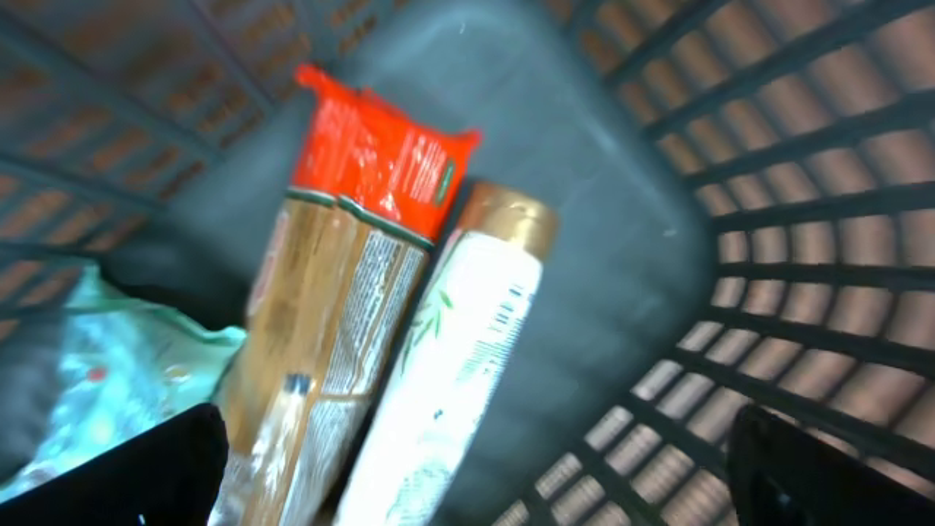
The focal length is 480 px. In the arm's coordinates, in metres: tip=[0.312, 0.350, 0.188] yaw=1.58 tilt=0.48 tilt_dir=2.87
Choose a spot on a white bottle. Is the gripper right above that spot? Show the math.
White bottle: pixel (460, 351)
Going straight down, the gripper lands at: (427, 341)
Error right in the image ~ 0.014 m
Error up in the image ~ -0.003 m
Image right, in the arm's axes = (cos(yaw), sin(yaw)) = (cos(1.58), sin(1.58)) = (-0.009, 1.000)
Image up, in the arm's axes = (-sin(yaw), cos(yaw)) = (-1.000, -0.009)
Move = error right * image right + error up * image up = 0.014 * (-0.009, 1.000) + (-0.003) * (-1.000, -0.009) = (0.003, 0.014) m
Goal = tip + move = (0.312, 0.350) + (0.003, 0.014) = (0.315, 0.364) m
Distance to move = sqrt(0.003**2 + 0.014**2) = 0.014 m
Lined up (within 0.02 m)? 0.014 < 0.02, so yes
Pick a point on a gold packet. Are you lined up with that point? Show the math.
Gold packet: pixel (351, 278)
Going straight down, the gripper lands at: (427, 341)
Error right in the image ~ -0.034 m
Error up in the image ~ 0.028 m
Image right, in the arm's axes = (cos(yaw), sin(yaw)) = (cos(1.58), sin(1.58)) = (-0.009, 1.000)
Image up, in the arm's axes = (-sin(yaw), cos(yaw)) = (-1.000, -0.009)
Move = error right * image right + error up * image up = -0.034 * (-0.009, 1.000) + 0.028 * (-1.000, -0.009) = (-0.028, -0.034) m
Goal = tip + move = (0.312, 0.350) + (-0.028, -0.034) = (0.284, 0.316) m
Distance to move = sqrt((-0.028)**2 + (-0.034)**2) = 0.044 m
Lined up (within 0.02 m)? 0.044 >= 0.02, so no
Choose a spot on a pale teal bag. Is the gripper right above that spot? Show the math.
Pale teal bag: pixel (101, 364)
Going straight down, the gripper lands at: (427, 341)
Error right in the image ~ -0.144 m
Error up in the image ~ -0.012 m
Image right, in the arm's axes = (cos(yaw), sin(yaw)) = (cos(1.58), sin(1.58)) = (-0.009, 1.000)
Image up, in the arm's axes = (-sin(yaw), cos(yaw)) = (-1.000, -0.009)
Move = error right * image right + error up * image up = -0.144 * (-0.009, 1.000) + (-0.012) * (-1.000, -0.009) = (0.013, -0.144) m
Goal = tip + move = (0.312, 0.350) + (0.013, -0.144) = (0.325, 0.206) m
Distance to move = sqrt(0.013**2 + (-0.144)**2) = 0.145 m
Lined up (within 0.02 m)? 0.145 >= 0.02, so no
